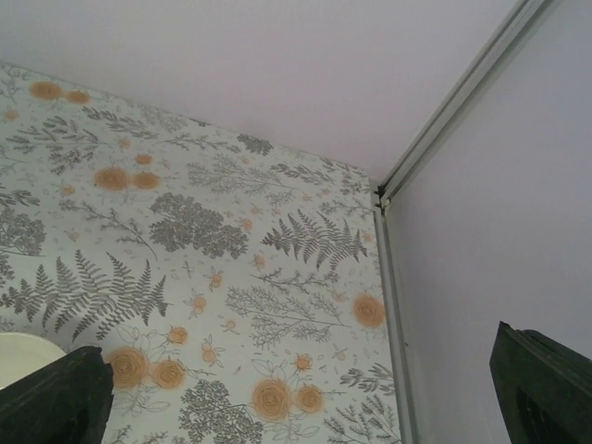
I want to know how far point (314, 153) is from the camera.
(1) 12 inches
(2) 26 inches
(2) 26 inches
Verify: point (3, 152) has smaller depth from the camera than point (574, 67).
(1) No
(2) Yes
(1) No
Depth estimate for point (286, 65), please.
(1) 10 inches
(2) 5 inches
(3) 21 inches
(4) 44 inches
(3) 21 inches
Give me the direct distance from point (3, 152) to point (129, 303).
(1) 5 inches
(2) 2 inches
(3) 10 inches
(4) 21 inches
(3) 10 inches
